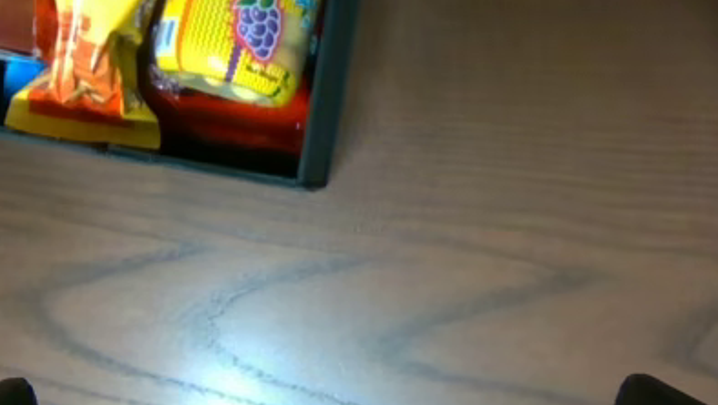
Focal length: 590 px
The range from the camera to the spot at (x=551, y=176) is 12 inches.
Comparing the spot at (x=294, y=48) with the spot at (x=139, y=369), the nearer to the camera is the spot at (x=294, y=48).
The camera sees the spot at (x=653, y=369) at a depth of 12 inches.
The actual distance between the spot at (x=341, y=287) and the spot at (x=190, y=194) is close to 4 inches.
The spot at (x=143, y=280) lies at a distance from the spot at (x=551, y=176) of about 8 inches.
